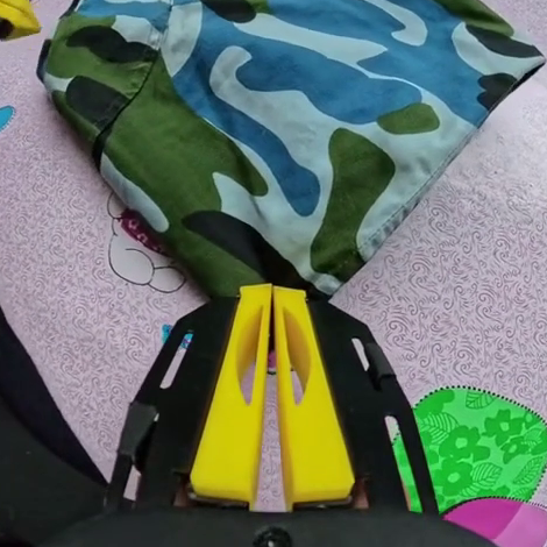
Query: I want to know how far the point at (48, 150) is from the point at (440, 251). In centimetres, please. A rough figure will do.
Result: 34
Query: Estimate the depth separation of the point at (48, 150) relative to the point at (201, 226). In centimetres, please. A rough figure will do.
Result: 5
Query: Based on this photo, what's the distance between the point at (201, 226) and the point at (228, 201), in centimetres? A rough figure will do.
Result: 2
